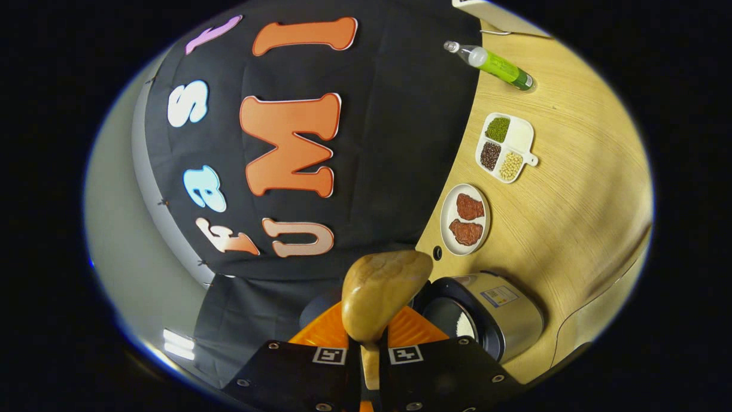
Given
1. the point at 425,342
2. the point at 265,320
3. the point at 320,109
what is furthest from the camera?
the point at 265,320

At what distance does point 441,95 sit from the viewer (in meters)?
0.434

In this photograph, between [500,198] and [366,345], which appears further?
[500,198]

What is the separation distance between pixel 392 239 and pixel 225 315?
1102 mm

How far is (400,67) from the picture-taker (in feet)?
1.250

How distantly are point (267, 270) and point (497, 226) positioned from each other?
98.0 cm

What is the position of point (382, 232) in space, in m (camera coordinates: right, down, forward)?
(0.065, 0.119, 0.764)

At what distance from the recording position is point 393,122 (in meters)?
0.495

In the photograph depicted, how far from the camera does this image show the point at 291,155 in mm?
531

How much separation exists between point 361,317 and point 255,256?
89.2cm

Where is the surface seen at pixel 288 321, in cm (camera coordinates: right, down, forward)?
(-40.5, 67.8, 76.8)

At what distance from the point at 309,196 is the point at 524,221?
61.5 centimetres

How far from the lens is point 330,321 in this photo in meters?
0.094

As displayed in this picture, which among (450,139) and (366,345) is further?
(450,139)

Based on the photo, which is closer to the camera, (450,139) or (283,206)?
(450,139)

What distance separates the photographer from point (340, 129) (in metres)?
0.501

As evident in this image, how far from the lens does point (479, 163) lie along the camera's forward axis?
420 millimetres

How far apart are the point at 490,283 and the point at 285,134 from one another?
62.5 centimetres

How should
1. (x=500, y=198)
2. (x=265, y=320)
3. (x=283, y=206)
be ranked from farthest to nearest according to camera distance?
(x=265, y=320)
(x=283, y=206)
(x=500, y=198)

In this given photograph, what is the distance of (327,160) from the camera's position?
55.8 cm

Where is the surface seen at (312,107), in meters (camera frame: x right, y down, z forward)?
(-0.144, -0.305, 0.445)

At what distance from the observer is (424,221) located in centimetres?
76.0

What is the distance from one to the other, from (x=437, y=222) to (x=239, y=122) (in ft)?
2.563
